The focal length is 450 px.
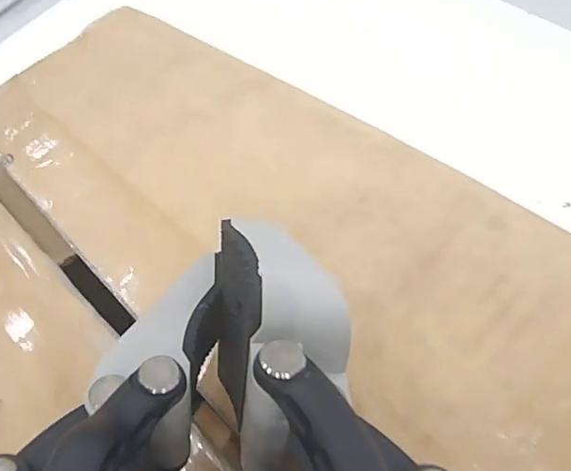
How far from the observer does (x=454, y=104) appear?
39.0cm

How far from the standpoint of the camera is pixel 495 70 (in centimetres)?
39.9

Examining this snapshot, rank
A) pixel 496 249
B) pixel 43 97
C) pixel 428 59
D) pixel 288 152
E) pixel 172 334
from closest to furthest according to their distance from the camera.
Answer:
pixel 172 334 → pixel 496 249 → pixel 288 152 → pixel 43 97 → pixel 428 59

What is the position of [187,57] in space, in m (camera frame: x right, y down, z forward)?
(-0.051, -0.089, 0.226)

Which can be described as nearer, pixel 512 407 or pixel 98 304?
pixel 512 407

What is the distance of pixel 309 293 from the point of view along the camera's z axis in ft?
0.32

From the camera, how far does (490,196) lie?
161 mm

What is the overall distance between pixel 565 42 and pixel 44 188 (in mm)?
424

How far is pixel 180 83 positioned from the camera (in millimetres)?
218

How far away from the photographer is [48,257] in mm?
178

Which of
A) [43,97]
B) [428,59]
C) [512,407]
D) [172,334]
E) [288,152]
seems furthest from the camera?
[428,59]

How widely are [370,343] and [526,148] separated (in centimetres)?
28.2

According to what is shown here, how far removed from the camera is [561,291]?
0.14 metres

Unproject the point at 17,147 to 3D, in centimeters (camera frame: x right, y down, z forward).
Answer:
(-13.7, -4.5, 21.4)

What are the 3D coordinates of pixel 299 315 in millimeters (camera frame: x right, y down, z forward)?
(2, 17, 95)

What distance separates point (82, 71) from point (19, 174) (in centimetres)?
7.0

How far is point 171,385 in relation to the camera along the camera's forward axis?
0.256ft

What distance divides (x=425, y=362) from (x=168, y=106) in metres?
0.16

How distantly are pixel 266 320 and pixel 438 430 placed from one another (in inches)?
2.69

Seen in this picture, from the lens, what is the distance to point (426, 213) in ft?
0.54

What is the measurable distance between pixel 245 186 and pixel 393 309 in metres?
0.07

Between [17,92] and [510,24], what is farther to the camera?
[510,24]

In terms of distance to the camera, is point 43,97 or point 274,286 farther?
point 43,97
